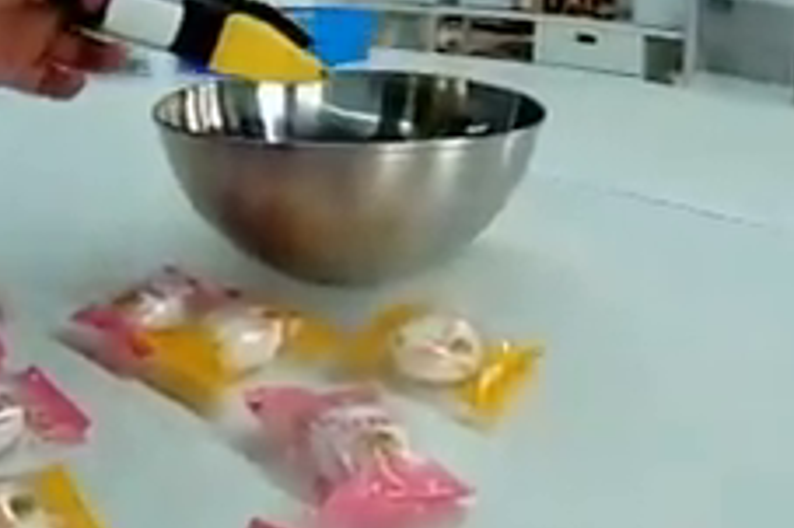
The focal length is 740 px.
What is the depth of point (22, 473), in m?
0.214
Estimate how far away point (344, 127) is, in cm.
44.5
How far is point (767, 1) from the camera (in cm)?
192.7
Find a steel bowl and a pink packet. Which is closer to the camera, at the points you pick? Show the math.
Steel bowl: at (351, 180), depth ≈ 29.7 cm
Pink packet: at (372, 487), depth ≈ 21.2 cm
Comparison: 21.2 < 29.7
Closer: pink packet
